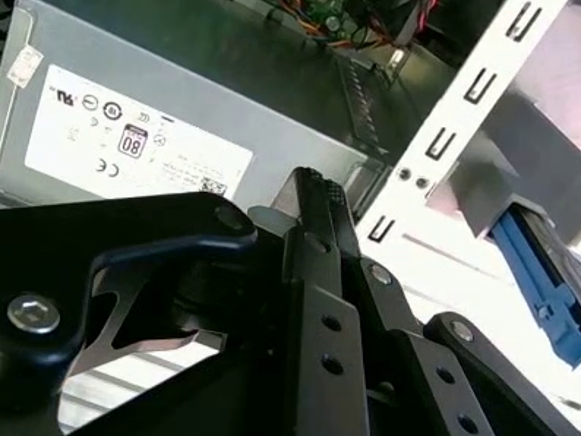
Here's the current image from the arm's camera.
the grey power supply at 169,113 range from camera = 8 inches
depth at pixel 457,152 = 8 inches
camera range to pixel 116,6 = 9 inches
